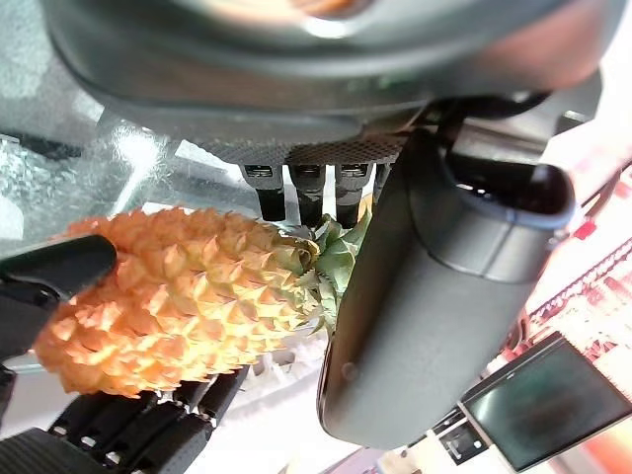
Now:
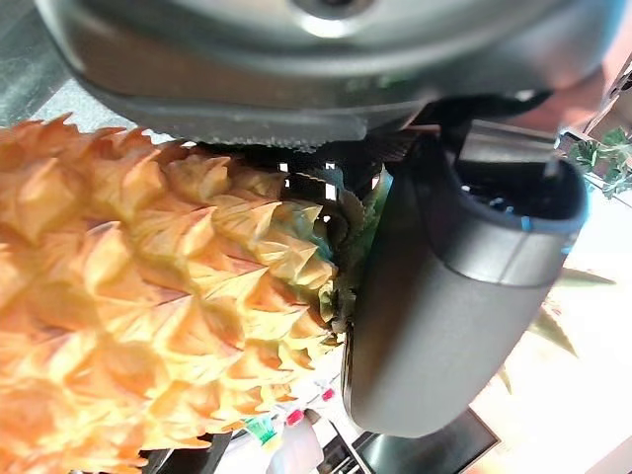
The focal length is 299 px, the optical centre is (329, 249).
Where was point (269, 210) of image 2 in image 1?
moved
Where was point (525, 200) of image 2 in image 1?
on the gripper
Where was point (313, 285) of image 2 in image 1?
moved
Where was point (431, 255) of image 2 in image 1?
on the gripper
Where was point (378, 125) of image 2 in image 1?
on the gripper
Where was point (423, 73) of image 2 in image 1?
on the gripper
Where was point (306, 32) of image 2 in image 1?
on the gripper
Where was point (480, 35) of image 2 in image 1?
on the gripper
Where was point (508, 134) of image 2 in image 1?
moved
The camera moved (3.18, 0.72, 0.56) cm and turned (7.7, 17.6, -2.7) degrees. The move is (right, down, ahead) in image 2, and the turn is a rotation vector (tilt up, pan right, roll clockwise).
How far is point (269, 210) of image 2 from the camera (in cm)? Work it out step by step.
In image 1: it moved, so can't triangulate
Depth by eye ~ 7.4 cm
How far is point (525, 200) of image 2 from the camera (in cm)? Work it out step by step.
In image 1: it moves with the camera, so can't triangulate
Depth by eye ~ 5.7 cm
